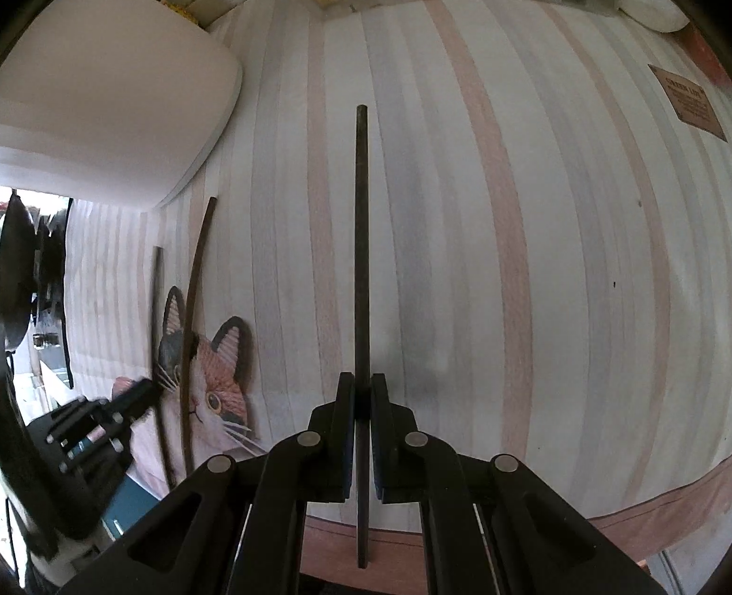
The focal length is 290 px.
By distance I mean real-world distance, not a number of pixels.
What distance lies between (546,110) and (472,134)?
3.8 centimetres

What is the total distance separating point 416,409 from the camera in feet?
0.346

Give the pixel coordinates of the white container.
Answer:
(104, 91)

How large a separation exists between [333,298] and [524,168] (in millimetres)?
92

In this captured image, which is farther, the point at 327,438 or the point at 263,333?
the point at 263,333

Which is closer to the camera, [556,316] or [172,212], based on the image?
[556,316]

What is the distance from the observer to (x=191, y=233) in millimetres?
142

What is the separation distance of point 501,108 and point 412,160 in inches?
1.83

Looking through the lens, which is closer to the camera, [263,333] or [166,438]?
[263,333]

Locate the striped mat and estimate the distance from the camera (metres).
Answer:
(505, 223), 0.095 metres

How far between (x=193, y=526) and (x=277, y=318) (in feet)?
0.306

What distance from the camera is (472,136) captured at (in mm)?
97

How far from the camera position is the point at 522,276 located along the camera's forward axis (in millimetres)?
93

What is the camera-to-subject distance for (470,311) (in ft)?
0.326

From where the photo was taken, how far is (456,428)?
0.100 meters

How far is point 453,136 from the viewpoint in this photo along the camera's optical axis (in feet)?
0.325

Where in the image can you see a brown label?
(688, 100)

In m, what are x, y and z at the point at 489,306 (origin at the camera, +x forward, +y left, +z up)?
(0.097, -0.044, -0.003)

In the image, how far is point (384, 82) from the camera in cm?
10.7

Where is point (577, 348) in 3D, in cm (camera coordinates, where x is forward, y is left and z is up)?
(8.6, -7.8, -1.8)
